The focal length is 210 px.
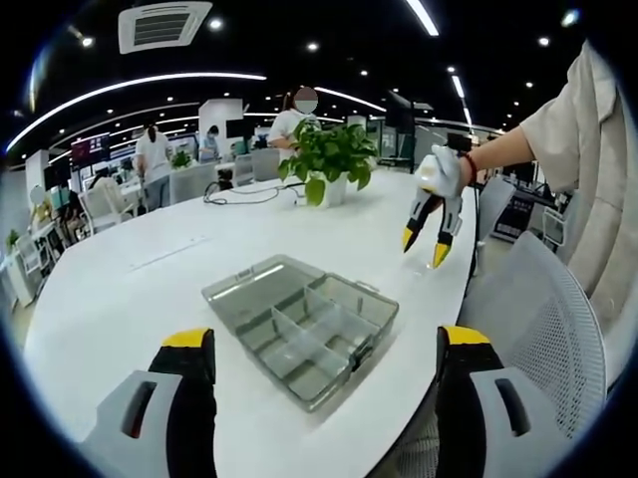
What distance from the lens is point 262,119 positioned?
4785 millimetres

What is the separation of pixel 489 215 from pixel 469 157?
0.949 metres

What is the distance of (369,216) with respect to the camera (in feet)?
2.179

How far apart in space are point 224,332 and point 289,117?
1726mm

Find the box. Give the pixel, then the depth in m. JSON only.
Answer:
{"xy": [299, 317], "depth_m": 0.274}

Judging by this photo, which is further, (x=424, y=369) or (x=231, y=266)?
(x=231, y=266)

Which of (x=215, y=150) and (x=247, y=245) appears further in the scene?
(x=215, y=150)

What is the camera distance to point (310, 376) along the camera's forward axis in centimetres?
19.5

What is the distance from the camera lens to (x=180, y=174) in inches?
53.83

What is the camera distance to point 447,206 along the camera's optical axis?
0.314 meters

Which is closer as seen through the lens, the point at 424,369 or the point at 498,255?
the point at 424,369

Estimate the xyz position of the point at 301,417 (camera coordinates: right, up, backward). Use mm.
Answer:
(-22, -175, -149)

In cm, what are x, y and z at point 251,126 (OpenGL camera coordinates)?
(-137.4, 212.1, -343.4)

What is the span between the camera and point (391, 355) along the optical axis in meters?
0.219

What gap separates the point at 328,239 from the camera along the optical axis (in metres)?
0.510

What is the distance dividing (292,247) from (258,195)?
1.847 feet

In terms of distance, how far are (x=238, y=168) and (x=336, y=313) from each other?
282.5cm

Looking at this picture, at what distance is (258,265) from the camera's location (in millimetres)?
345
